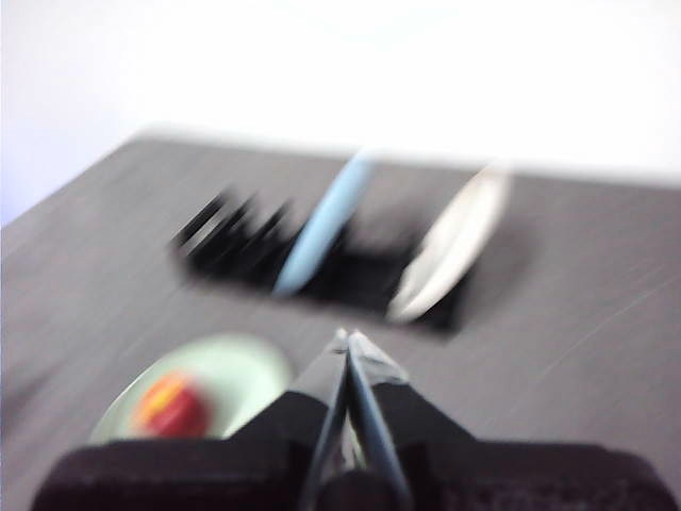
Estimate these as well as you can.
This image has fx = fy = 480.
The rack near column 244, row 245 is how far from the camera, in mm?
approximately 695 mm
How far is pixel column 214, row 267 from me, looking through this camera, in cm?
approximately 70.1 cm
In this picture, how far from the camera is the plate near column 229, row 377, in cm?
approximately 55.7 cm
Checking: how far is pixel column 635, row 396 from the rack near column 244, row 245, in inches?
approximately 20.2 in
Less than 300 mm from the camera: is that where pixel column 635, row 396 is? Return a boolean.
false
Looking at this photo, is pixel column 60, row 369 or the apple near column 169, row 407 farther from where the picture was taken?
pixel column 60, row 369
